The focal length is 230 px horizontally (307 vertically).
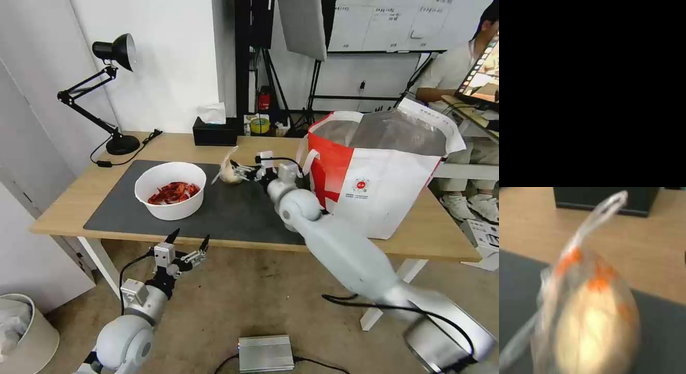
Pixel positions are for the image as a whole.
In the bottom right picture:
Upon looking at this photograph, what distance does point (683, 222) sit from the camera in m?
0.412

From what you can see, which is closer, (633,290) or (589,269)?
(589,269)

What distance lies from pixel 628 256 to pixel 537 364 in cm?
20.0

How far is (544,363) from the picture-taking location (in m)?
0.216

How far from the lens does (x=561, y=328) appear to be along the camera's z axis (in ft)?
0.696

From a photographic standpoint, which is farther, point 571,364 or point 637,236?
point 637,236

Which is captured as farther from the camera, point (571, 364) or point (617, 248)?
point (617, 248)

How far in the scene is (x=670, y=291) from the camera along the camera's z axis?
311mm

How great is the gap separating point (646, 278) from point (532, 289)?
162 mm

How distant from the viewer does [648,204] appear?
0.428 meters

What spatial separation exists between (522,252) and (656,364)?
269mm

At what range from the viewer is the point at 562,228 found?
17.61 inches

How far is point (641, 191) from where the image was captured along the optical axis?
0.413 meters

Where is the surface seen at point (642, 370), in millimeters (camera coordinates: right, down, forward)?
(49, 67, 244)

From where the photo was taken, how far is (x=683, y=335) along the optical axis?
0.870 ft

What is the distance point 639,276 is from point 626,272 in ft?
0.065

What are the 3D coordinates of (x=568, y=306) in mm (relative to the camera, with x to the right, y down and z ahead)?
(-22, 17, 216)
